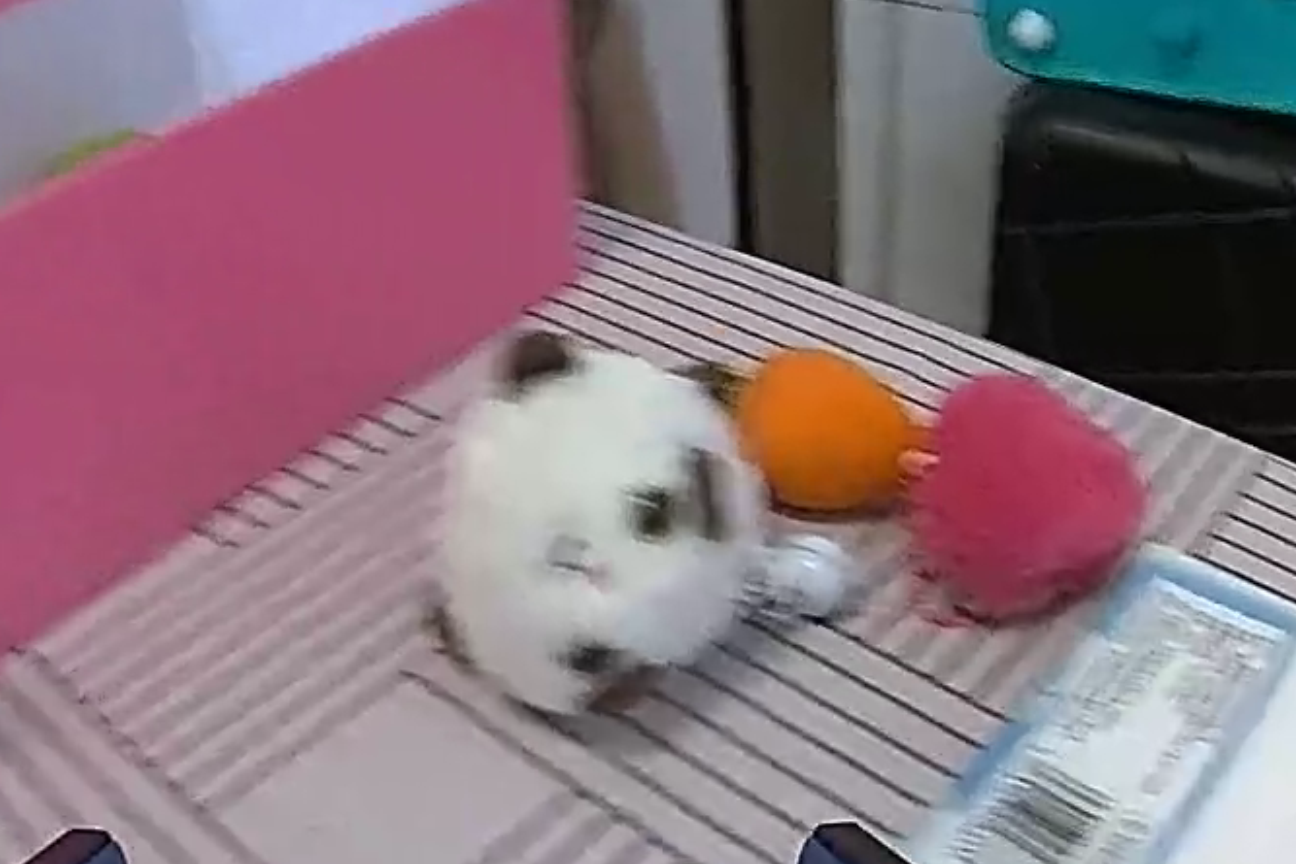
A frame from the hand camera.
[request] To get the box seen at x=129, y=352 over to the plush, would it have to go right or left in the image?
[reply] right
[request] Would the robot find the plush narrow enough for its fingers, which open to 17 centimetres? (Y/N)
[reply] Y
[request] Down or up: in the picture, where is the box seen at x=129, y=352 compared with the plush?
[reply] up
